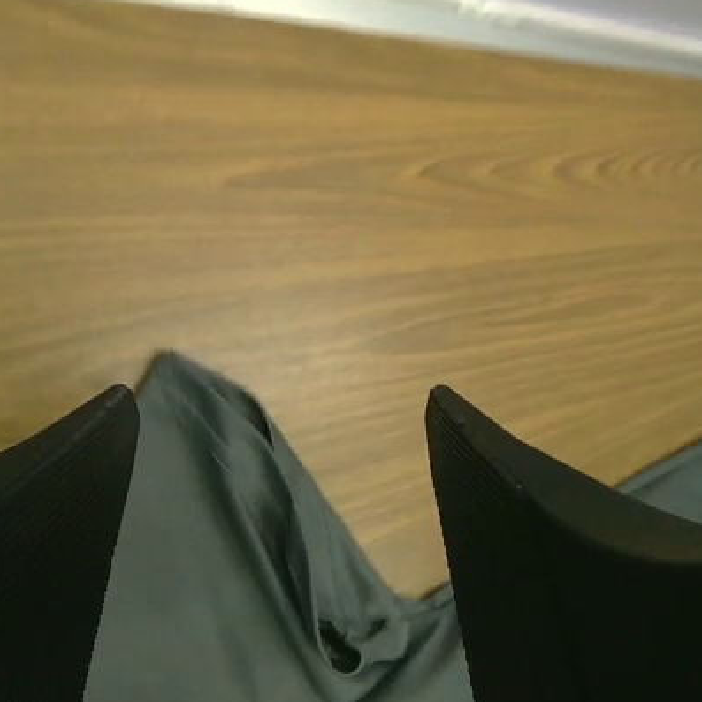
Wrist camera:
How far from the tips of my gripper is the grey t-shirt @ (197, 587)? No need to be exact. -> 133 millimeters
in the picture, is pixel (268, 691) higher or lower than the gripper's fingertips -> lower
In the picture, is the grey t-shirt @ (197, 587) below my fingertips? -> yes
